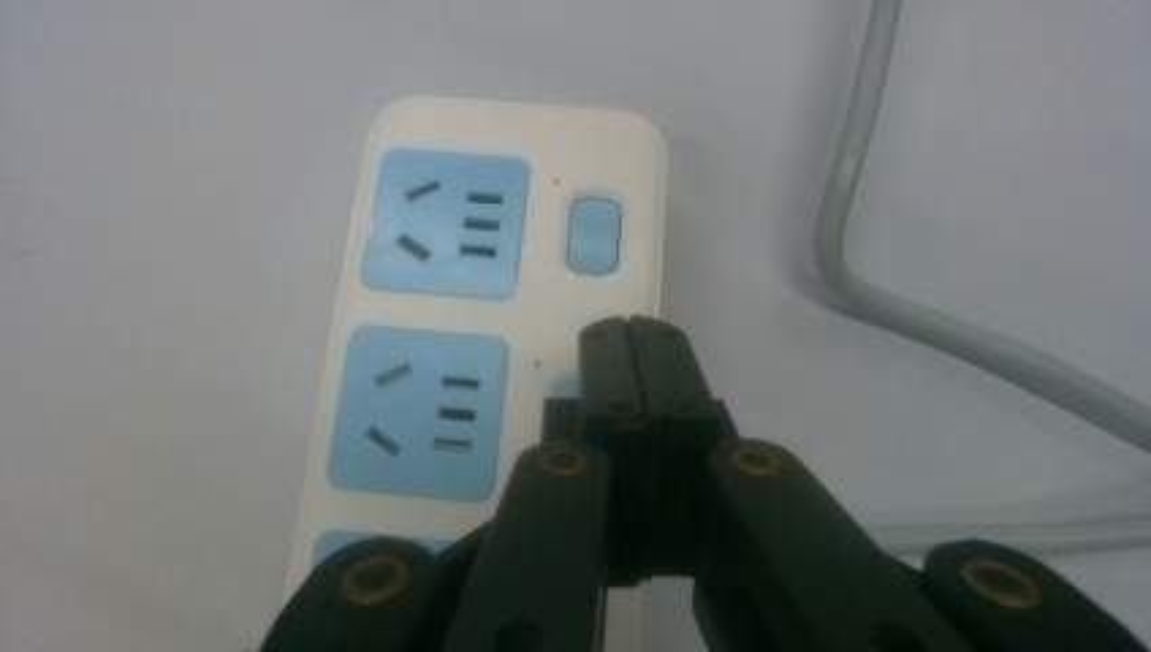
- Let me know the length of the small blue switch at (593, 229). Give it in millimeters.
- 18 mm
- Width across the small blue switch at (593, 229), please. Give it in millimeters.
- 12 mm
